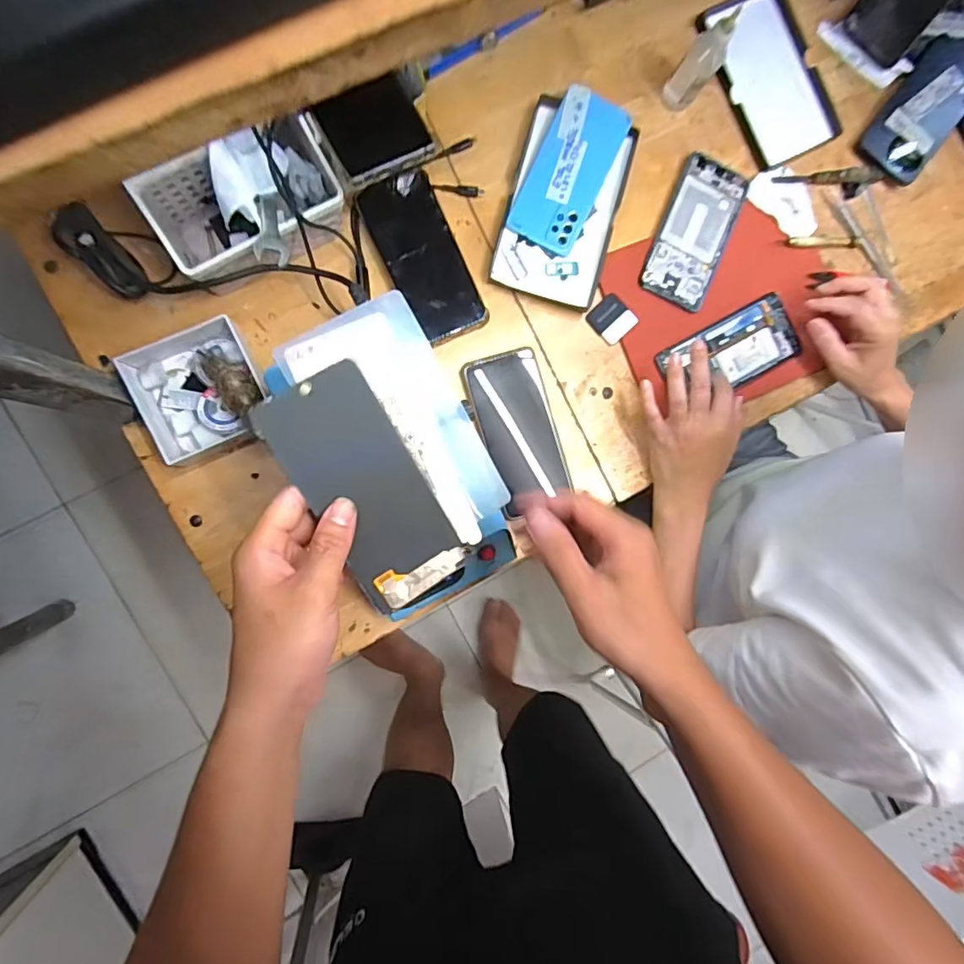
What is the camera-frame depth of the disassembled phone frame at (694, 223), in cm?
57.3
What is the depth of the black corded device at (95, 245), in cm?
48.8
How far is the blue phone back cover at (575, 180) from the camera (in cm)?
54.9
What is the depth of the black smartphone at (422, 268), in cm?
53.1
